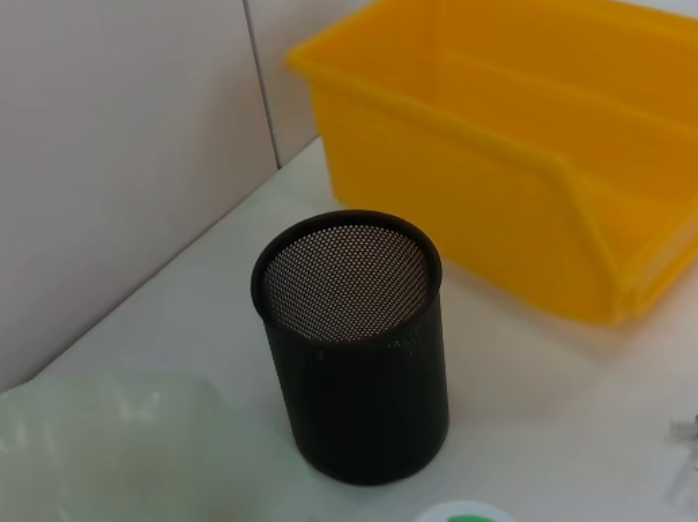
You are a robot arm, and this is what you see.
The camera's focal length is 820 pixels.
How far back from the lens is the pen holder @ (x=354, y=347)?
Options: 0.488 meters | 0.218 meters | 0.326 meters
0.326 meters
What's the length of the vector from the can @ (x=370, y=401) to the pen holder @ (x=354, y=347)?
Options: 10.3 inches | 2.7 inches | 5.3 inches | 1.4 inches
1.4 inches
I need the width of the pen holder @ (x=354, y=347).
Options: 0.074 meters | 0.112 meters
0.074 meters
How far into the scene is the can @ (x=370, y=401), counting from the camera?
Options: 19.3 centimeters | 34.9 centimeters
34.9 centimeters
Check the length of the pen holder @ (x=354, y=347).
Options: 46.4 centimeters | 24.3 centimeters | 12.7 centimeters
12.7 centimeters
